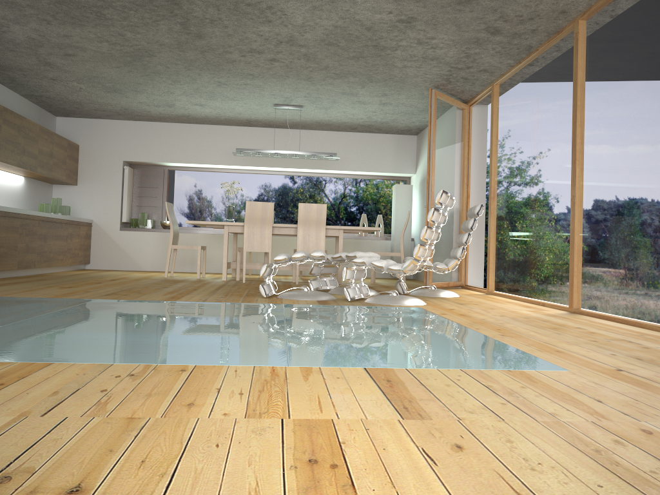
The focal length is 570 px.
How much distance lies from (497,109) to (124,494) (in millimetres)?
6239

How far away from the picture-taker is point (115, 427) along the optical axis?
4.50 ft

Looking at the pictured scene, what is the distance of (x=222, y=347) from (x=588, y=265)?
126 inches

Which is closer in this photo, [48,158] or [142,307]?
[142,307]

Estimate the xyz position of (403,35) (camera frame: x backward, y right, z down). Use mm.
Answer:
(-5276, 682, -1803)

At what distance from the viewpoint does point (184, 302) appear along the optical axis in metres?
4.40

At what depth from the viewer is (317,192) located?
395 inches

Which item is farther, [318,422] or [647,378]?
[647,378]

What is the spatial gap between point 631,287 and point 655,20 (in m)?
1.79

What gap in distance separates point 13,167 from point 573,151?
6546 mm

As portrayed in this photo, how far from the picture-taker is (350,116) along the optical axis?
336 inches

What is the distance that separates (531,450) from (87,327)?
239cm

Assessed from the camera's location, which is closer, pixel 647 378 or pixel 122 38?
pixel 647 378

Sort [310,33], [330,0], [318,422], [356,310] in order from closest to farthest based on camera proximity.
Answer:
[318,422]
[356,310]
[330,0]
[310,33]

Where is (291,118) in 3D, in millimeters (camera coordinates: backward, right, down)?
(-8796, -600, -1726)

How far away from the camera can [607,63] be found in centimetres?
433

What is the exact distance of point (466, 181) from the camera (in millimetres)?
7505

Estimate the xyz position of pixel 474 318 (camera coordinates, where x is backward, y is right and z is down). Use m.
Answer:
(-4.02, 1.01, 0.62)

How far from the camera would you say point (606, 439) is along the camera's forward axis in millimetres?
1411

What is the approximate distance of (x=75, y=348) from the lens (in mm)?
2369

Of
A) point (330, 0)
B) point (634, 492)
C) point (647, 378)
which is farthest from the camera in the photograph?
point (330, 0)

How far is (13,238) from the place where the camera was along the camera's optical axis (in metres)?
6.57

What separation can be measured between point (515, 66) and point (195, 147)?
541 centimetres
